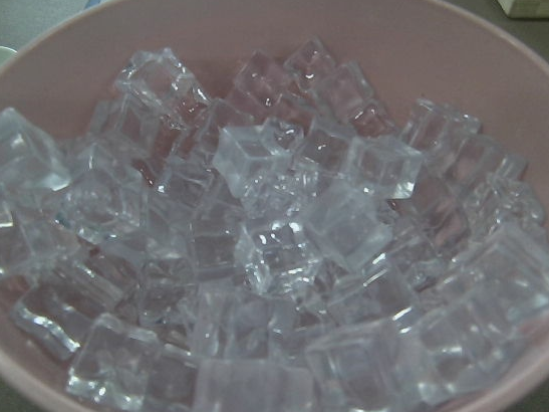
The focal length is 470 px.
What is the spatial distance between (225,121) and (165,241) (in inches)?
2.63

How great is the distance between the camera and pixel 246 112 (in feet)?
0.715

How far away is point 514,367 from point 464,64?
125 millimetres

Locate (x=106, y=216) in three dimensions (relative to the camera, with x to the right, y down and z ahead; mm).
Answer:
(-56, 4, 155)

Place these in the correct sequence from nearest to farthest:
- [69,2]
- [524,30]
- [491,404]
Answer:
1. [491,404]
2. [524,30]
3. [69,2]

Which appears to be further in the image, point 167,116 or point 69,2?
point 69,2

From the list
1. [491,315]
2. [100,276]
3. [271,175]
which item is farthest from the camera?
[271,175]

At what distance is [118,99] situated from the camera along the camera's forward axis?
19.6cm

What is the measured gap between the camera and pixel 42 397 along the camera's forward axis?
90 millimetres

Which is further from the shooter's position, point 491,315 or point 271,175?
point 271,175

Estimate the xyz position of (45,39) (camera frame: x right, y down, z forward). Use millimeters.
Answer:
(-88, -64, 180)

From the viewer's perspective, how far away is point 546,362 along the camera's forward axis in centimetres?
9.9

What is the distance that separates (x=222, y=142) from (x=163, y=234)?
0.047m

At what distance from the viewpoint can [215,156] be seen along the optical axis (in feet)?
0.642

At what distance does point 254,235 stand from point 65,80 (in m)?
0.100

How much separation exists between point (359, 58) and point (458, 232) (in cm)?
9.2

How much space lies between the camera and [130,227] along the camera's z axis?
0.527 feet

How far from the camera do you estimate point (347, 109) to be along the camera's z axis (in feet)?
0.726

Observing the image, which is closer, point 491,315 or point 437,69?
point 491,315

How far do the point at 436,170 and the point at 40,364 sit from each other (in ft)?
0.503

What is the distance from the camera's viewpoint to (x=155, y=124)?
7.98 inches

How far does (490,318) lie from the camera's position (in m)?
0.123

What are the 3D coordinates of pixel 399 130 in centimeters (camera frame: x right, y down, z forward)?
(5.7, -3.5, 21.5)
